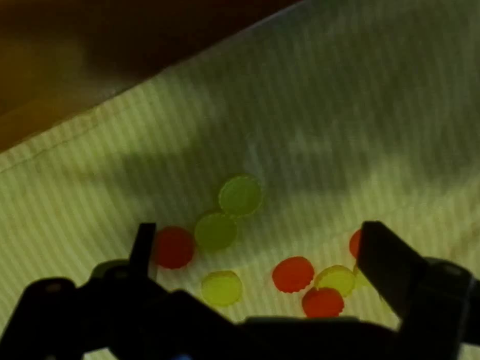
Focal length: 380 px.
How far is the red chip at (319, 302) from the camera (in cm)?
29.2
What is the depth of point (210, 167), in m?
0.250
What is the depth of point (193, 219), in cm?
26.4
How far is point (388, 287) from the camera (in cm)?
13.8
